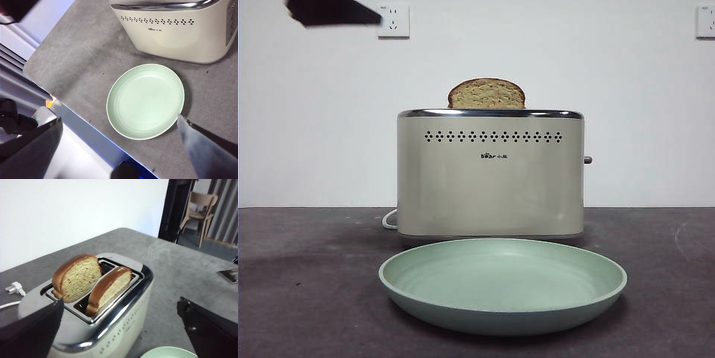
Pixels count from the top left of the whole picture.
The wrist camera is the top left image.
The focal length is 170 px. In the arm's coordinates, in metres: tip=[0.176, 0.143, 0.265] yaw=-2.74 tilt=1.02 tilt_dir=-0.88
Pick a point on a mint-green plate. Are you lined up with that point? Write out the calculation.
Mint-green plate: at (146, 101)
Where the gripper would land if lowered vertically: (174, 169)
Offset right in the picture: about -0.041 m
Offset up in the picture: about 0.152 m
Picture right, in the arm's axes = (cos(yaw), sin(yaw)) = (cos(-2.74), sin(-2.74)) = (-0.920, -0.391)
Picture up, in the arm's axes = (-sin(yaw), cos(yaw)) = (0.391, -0.920)
Move = offset right * picture right + offset up * picture up = -0.041 * (-0.920, -0.391) + 0.152 * (0.391, -0.920) = (0.097, -0.124) m
Target = tip + move = (0.176, 0.143) + (0.097, -0.124) = (0.273, 0.019) m
Length of the move = sqrt(0.097^2 + (-0.124)^2) = 0.157 m
Lined up (within 0.02 m)? 0.157 >= 0.02, so no
